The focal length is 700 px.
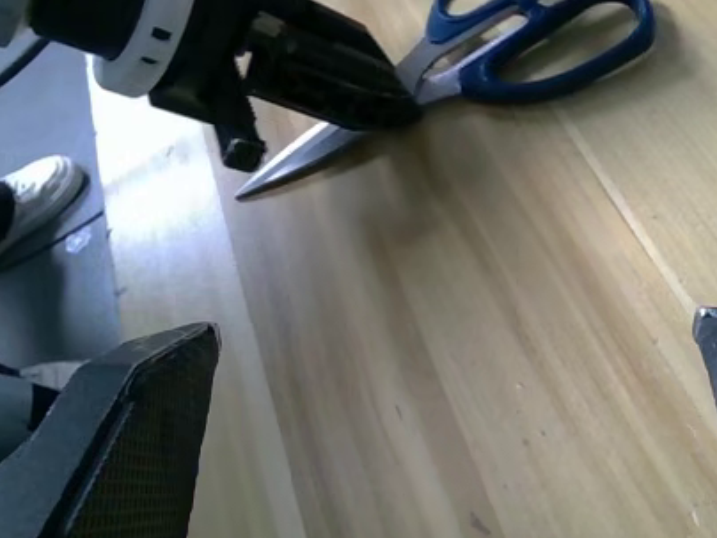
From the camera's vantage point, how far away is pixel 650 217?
0.746 ft

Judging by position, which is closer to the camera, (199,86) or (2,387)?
(199,86)

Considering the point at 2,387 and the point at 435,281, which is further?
the point at 2,387

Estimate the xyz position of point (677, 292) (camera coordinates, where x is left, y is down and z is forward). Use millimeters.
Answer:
(-98, 7, 212)

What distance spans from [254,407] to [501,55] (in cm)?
16.4

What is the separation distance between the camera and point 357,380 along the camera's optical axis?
236 millimetres

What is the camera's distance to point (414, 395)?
0.740ft

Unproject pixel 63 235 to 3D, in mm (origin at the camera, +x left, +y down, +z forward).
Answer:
(515, -59, 1247)

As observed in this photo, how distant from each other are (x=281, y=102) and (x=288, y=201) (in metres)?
0.043

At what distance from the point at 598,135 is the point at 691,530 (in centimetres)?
13.7

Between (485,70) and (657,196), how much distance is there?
0.085 meters

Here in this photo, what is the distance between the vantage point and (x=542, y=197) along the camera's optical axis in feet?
0.805

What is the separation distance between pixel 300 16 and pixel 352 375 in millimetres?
124

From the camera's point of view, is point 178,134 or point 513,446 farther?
point 178,134

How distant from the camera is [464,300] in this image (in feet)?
0.776

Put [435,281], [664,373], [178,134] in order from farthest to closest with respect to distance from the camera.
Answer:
[178,134] > [435,281] > [664,373]

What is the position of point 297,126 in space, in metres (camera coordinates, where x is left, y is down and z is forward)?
(0.026, -0.061, 0.305)

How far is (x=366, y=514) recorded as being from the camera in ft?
0.692

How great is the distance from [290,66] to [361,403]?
0.385 ft

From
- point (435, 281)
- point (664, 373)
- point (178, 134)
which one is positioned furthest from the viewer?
point (178, 134)

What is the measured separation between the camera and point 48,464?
65mm

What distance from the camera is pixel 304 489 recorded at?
0.222 meters

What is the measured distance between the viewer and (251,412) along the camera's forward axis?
244 millimetres
